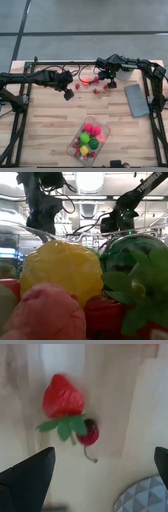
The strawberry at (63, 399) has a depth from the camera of 111 millimeters.
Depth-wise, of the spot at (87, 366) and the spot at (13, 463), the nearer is the spot at (87, 366).
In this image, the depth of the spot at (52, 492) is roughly 181 millimeters.
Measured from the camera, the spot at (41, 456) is 89 millimeters away.
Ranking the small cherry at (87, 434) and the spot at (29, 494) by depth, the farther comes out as the small cherry at (87, 434).
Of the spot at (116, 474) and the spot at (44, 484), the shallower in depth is the spot at (44, 484).
